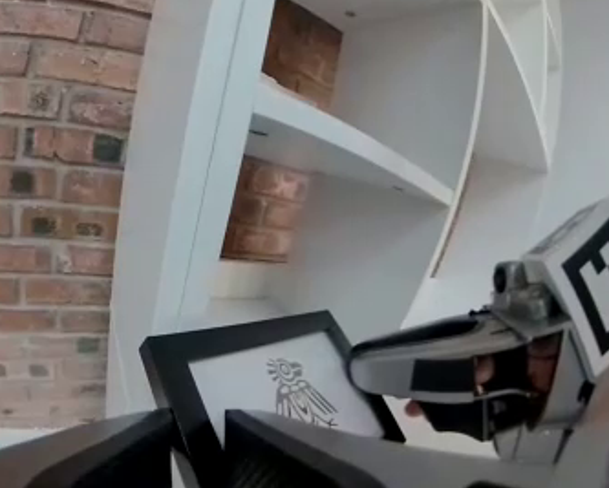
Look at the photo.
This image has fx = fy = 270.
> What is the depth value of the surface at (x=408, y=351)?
16.4 cm
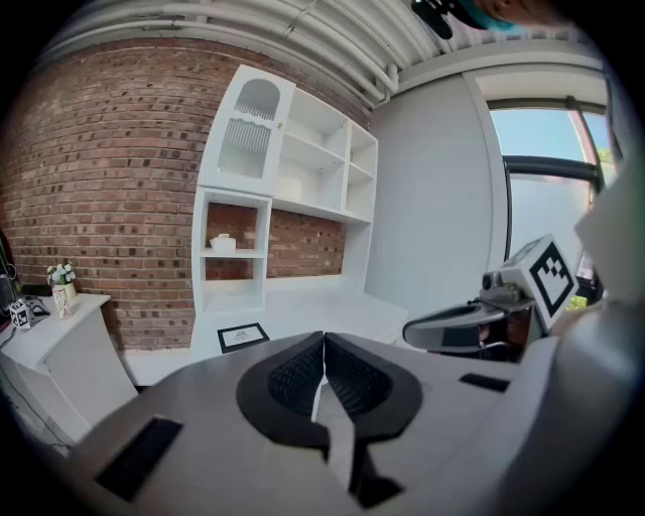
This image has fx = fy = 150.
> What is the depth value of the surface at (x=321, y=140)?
96.8 cm
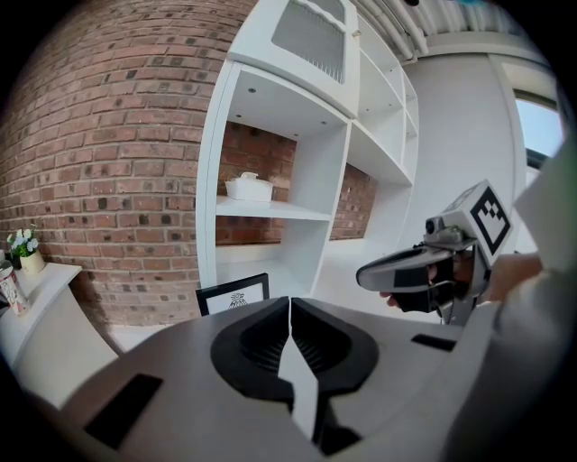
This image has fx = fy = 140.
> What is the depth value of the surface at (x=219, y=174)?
44.0 cm
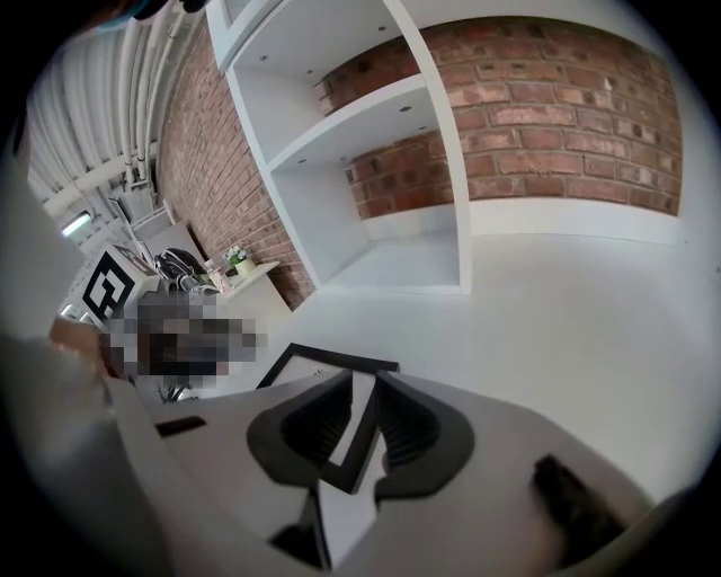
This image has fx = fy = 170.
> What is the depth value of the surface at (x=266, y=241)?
87.4 cm
